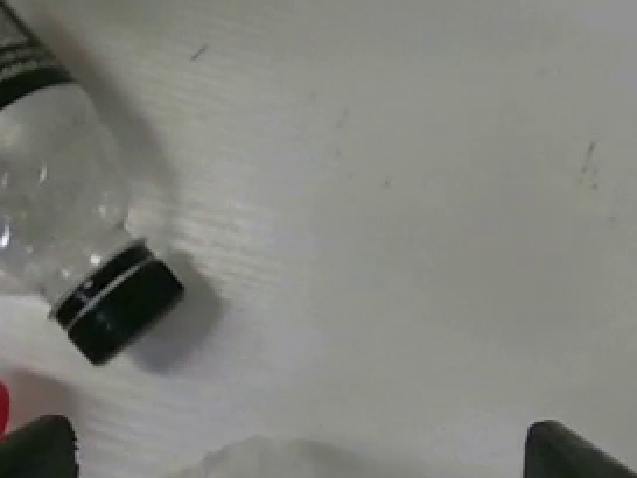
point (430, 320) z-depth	0.260 m.
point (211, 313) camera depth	0.266 m.
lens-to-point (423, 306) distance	0.260 m.
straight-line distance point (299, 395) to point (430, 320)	0.043 m.
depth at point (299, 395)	0.261 m.
